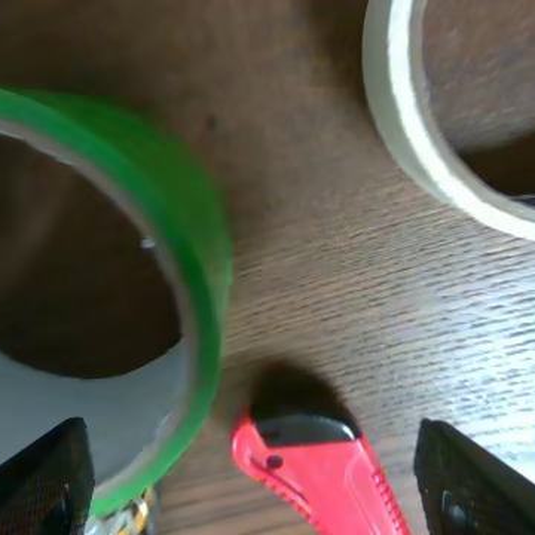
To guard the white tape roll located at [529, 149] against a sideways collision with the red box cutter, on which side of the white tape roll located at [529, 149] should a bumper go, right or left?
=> Left
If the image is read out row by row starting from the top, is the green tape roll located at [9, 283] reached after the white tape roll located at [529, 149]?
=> Yes
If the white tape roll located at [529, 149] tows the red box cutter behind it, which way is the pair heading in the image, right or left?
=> Right
